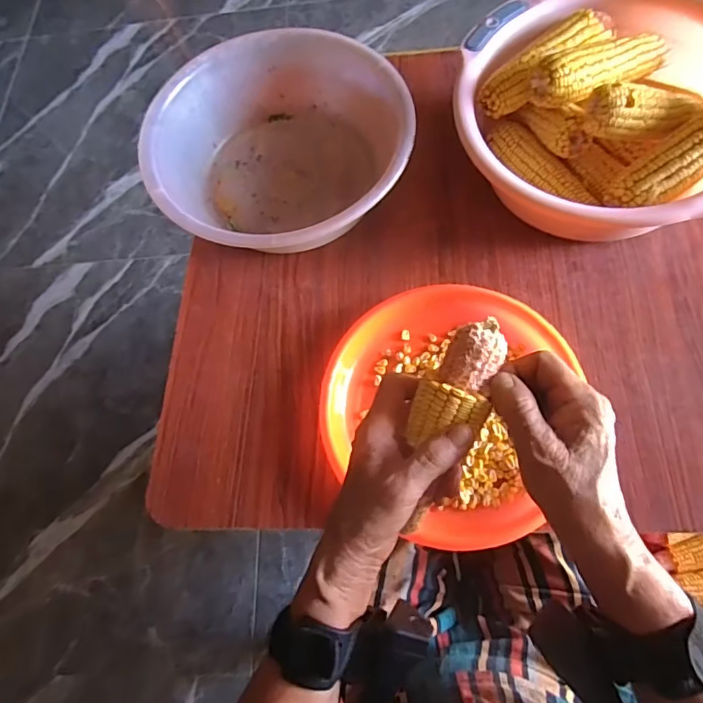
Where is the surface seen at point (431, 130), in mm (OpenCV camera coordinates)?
(94, -261, 574)

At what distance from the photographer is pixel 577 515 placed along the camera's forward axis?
11.00 inches

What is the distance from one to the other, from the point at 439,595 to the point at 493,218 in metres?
0.390

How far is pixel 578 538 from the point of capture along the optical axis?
28.6 cm

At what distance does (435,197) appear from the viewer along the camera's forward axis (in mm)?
553

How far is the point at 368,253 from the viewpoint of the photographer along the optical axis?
0.546 meters

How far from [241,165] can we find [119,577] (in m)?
0.709

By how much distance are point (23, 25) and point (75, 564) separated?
1412mm

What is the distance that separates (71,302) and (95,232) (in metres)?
0.168

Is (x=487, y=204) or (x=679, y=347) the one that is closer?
(x=679, y=347)

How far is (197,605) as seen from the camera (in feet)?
2.864

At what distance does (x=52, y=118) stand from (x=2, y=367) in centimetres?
64.5

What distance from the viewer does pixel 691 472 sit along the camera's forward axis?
16.91 inches

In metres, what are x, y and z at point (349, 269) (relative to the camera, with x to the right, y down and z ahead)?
(-0.002, -0.090, 0.543)

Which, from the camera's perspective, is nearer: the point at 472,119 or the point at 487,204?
the point at 472,119

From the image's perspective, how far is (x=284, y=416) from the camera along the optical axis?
0.496 metres

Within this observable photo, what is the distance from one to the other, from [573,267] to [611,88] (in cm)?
16.8

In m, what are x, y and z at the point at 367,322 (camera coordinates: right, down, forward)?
(0.016, -0.030, 0.507)

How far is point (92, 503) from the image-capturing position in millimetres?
927

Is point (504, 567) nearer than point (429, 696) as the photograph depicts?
No

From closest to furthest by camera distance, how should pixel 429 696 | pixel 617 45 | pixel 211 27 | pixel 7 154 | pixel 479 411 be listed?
pixel 479 411 → pixel 429 696 → pixel 617 45 → pixel 7 154 → pixel 211 27

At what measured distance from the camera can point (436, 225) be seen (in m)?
0.545

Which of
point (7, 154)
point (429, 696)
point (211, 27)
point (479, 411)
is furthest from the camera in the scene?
point (211, 27)
